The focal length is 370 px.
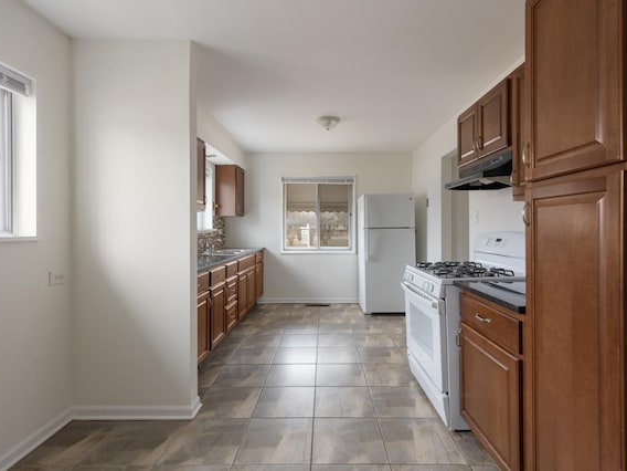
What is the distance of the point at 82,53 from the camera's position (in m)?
2.29

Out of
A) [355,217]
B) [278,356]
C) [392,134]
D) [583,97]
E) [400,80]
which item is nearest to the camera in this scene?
[583,97]

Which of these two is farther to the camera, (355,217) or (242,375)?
(355,217)

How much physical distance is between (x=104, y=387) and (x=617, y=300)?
2.63 meters

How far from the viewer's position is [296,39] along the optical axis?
2.26m

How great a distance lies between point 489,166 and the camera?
2.14 metres

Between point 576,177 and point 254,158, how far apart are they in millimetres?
4997

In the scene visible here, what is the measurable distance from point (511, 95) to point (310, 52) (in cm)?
126

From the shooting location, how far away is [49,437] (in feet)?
6.97

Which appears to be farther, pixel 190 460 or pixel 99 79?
pixel 99 79

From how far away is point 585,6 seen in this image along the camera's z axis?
104 cm

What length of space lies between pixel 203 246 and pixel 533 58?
4130 mm

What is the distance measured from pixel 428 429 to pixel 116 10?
2.90 m

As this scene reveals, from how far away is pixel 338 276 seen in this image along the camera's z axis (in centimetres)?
572

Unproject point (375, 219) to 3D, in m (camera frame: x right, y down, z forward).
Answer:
(0.84, -0.22, 4.96)

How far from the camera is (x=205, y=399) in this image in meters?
2.57

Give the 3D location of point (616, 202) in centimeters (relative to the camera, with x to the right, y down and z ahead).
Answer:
(79, -8, 94)

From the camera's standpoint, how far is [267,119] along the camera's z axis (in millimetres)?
3957

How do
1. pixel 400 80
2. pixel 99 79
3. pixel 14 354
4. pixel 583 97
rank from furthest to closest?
pixel 400 80 > pixel 99 79 > pixel 14 354 > pixel 583 97

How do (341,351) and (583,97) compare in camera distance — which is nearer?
(583,97)

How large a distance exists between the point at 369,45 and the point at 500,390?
6.81 feet

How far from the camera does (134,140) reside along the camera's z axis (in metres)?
2.31

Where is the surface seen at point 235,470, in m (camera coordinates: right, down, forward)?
(-0.38, 1.16, 1.83)
